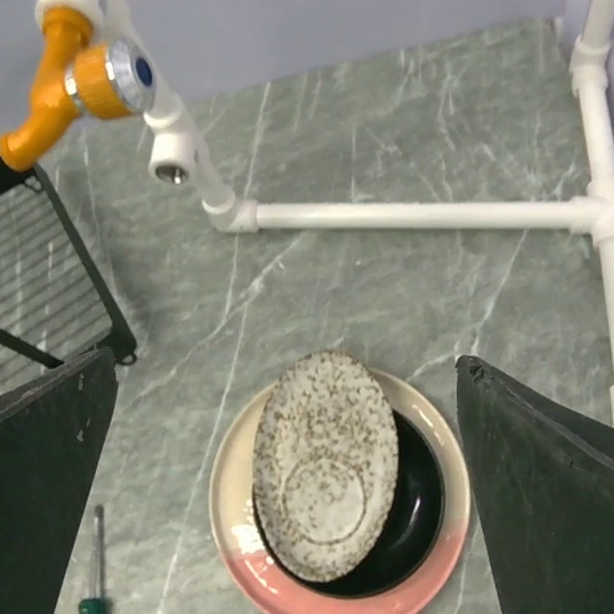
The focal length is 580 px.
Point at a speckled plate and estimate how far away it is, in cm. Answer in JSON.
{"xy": [326, 440], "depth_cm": 46.7}
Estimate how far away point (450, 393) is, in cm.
49.5
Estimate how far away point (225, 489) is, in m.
0.489
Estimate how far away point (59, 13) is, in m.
0.328
